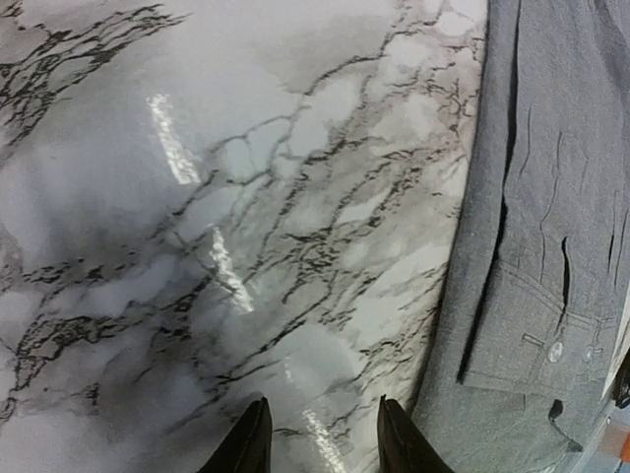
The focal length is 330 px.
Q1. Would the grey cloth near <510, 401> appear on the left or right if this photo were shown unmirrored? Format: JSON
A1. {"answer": "right"}

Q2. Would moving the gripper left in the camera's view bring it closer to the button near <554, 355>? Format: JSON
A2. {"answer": "no"}

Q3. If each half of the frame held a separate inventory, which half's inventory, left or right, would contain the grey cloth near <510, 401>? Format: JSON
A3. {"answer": "right"}

